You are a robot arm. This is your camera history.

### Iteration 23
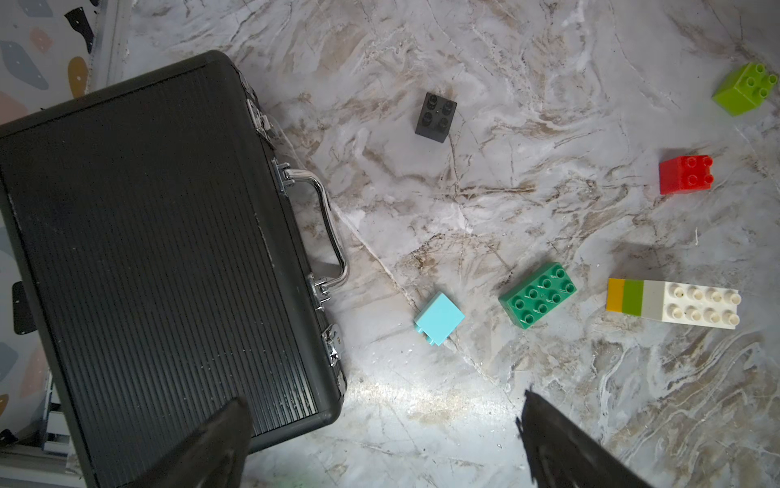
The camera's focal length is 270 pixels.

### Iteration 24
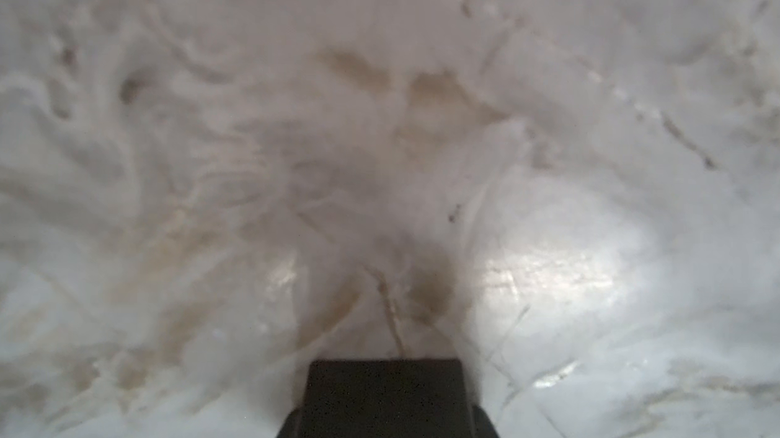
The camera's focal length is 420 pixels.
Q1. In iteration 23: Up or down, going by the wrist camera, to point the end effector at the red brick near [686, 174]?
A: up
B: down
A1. A


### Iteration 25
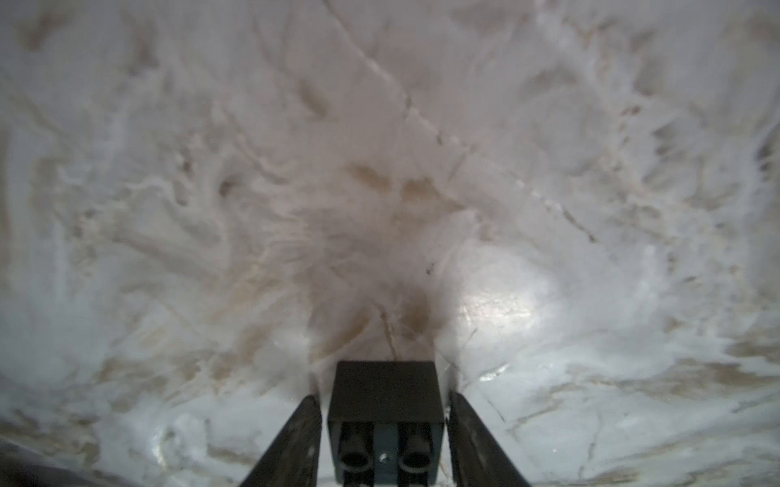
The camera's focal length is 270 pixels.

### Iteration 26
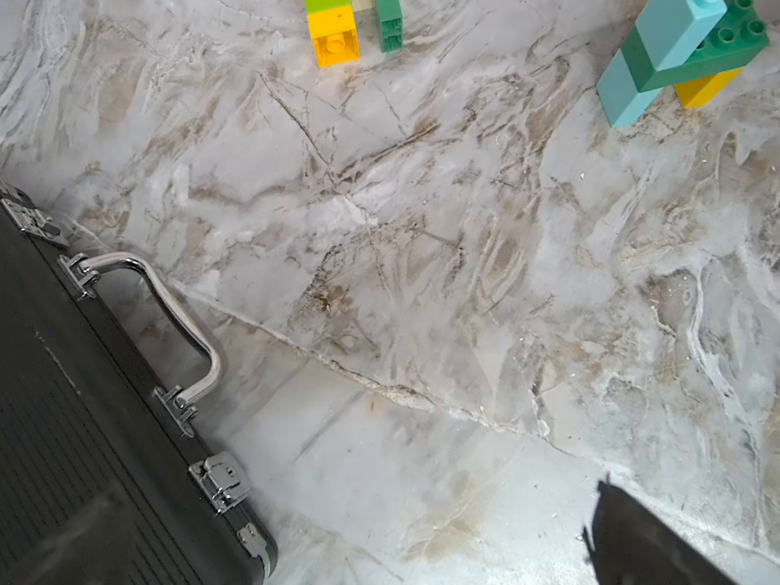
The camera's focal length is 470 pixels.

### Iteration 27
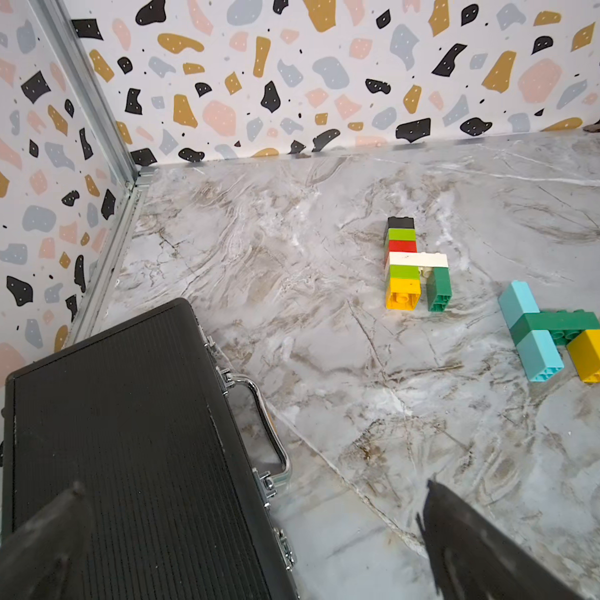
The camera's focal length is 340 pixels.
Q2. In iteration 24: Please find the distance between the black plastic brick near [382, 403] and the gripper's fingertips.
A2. 0.021 m.

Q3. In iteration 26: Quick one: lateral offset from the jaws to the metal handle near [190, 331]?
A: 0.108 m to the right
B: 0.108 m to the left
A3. B

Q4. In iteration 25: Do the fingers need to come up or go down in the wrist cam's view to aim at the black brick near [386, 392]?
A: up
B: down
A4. A

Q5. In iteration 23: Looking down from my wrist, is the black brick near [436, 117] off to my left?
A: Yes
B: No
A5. B

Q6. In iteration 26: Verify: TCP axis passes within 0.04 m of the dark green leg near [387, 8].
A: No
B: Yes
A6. A

